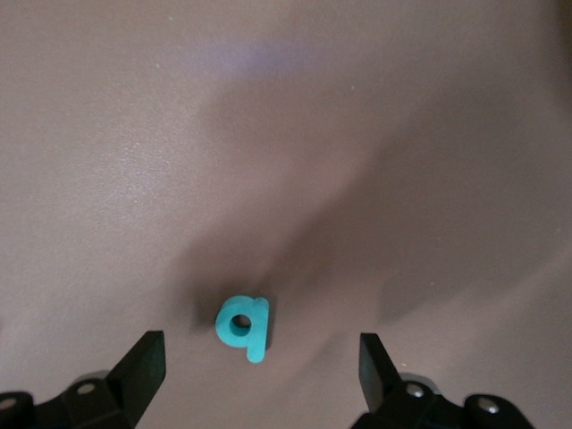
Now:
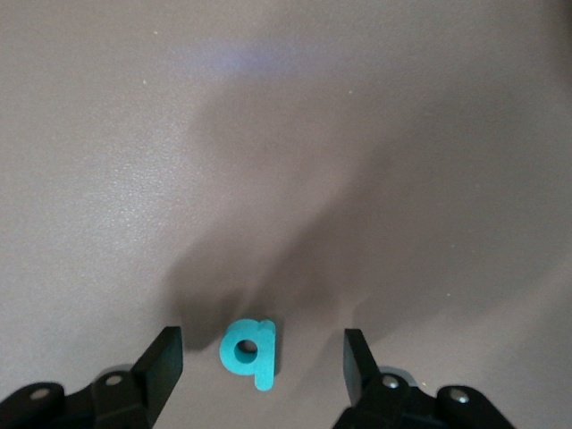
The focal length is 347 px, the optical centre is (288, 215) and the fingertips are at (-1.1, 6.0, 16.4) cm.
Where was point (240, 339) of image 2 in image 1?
[235, 314]
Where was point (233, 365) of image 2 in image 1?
[228, 338]
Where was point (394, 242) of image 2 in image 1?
[389, 232]
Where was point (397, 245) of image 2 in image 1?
[391, 235]
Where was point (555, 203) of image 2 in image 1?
[538, 201]
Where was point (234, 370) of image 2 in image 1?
[228, 342]
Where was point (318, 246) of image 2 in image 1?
[317, 232]
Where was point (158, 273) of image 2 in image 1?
[161, 248]
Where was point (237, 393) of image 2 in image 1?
[230, 364]
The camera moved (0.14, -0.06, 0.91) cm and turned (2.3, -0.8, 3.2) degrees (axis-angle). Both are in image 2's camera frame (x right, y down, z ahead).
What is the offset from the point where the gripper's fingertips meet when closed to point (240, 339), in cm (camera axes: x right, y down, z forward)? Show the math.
Match in image 1: (235, 314)
Lens distortion: small
Without the rotation = (235, 314) rotated by (-2.3, 0.8, -3.2) degrees = (245, 332)
Shift in y = 332 - 339 = -7 px, too small to triangulate
Depth ≈ 15.0 cm
Right of the camera = (x - centre x) · depth / focal length = (240 - 288) · 15.0 / 347 = -2.1 cm
Down from the camera = (y - centre y) · depth / focal length = (339 - 215) · 15.0 / 347 = 5.4 cm
From the fingertips = (right, down, depth) - fingertips = (-2.1, 5.4, 15.0) - (-1.1, 6.0, 16.4) = (-1.0, -0.6, -1.4) cm
Would closing now pinch that exact spot? yes
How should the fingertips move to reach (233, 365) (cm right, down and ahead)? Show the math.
Match in image 1: (228, 338)
Lens distortion: small
Without the rotation = (228, 338) rotated by (-2.3, 0.8, -3.2) degrees = (240, 357)
Shift in y = 357 - 365 = -8 px, too small to triangulate
Depth ≈ 15.3 cm
Right of the camera = (x - centre x) · depth / focal length = (233 - 288) · 15.3 / 347 = -2.4 cm
Down from the camera = (y - centre y) · depth / focal length = (365 - 215) · 15.3 / 347 = 6.6 cm
From the fingertips = (right, down, depth) - fingertips = (-2.4, 6.6, 15.3) - (-1.1, 6.0, 16.4) = (-1.3, 0.6, -1.1) cm
Would closing now pinch that exact spot? yes
